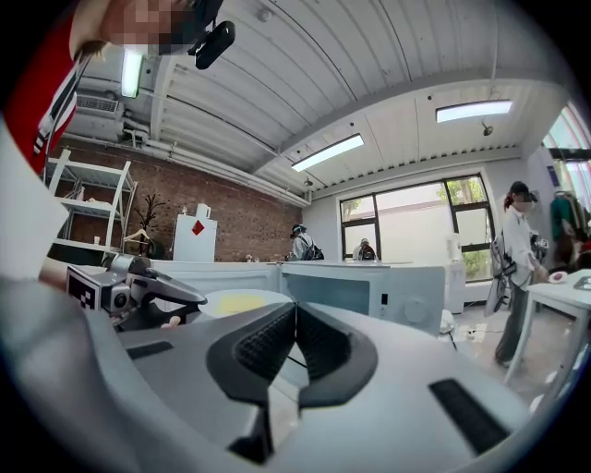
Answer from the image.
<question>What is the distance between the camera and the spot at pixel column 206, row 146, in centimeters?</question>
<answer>207.7 cm</answer>
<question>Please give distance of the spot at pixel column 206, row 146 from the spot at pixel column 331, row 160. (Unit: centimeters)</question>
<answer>245.7 cm</answer>
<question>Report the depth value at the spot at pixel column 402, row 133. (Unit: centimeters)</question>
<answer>163.1 cm</answer>
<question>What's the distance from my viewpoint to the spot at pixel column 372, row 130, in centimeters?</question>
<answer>172.6 cm</answer>
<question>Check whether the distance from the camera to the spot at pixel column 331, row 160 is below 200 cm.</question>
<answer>no</answer>
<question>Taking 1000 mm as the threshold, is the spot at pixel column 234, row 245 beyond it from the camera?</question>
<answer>yes</answer>
